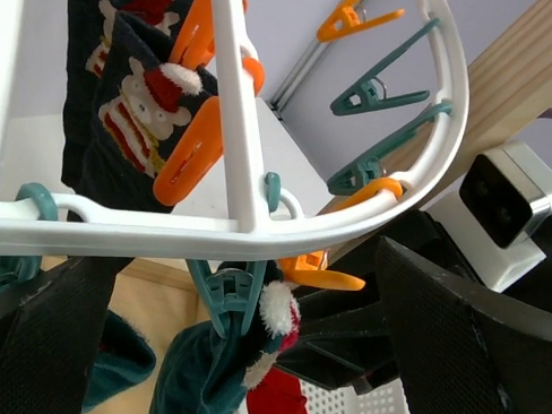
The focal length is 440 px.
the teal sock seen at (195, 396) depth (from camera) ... 18 centimeters
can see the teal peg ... yes
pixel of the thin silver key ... not in frame
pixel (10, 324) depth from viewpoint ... 8 centimeters
